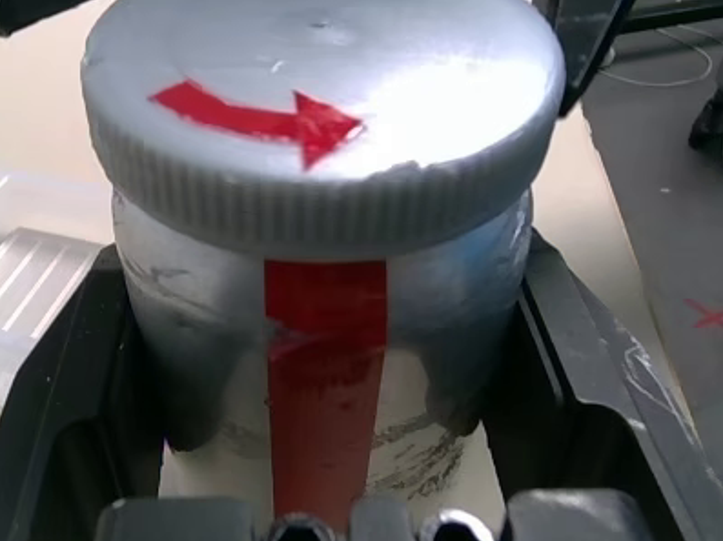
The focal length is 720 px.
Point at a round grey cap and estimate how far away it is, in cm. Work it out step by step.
Pixel: (339, 101)
Edges: (84, 100), (560, 100)
Size in the image = 560 - 84 = 476 px
Real size ≈ 5.1 cm
Depth = focal length · real size / size in the image = 720 · 5.1 / 476 = 7.7 cm
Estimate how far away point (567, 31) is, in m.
0.101
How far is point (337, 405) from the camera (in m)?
0.085
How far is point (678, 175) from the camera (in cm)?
158.6
